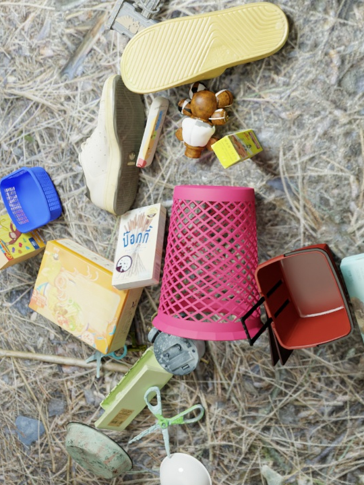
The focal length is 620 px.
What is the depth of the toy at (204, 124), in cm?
100.2
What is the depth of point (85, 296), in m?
1.12
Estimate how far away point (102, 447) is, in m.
1.22
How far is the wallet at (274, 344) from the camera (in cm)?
100.7
